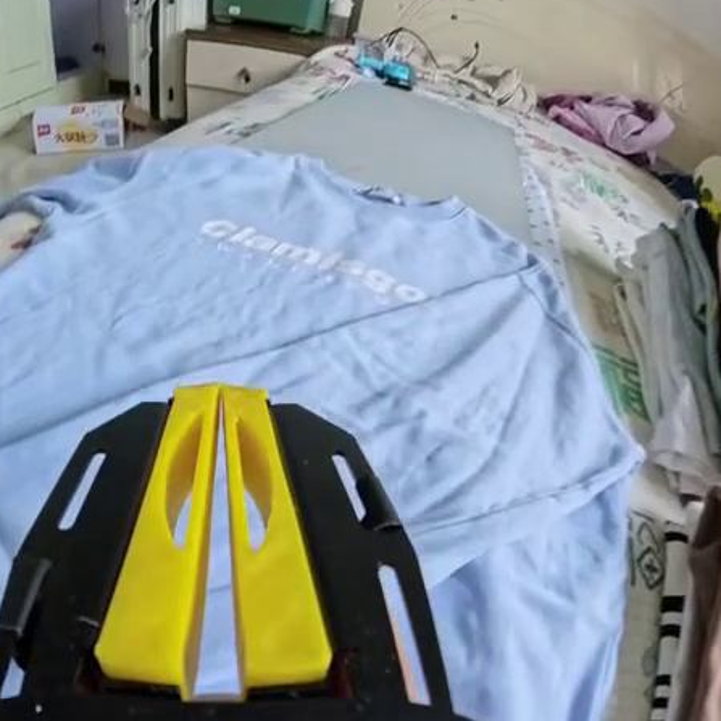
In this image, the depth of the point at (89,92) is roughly 220 centimeters.
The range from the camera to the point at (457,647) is 24 centimeters.
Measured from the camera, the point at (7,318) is 30 centimeters away.
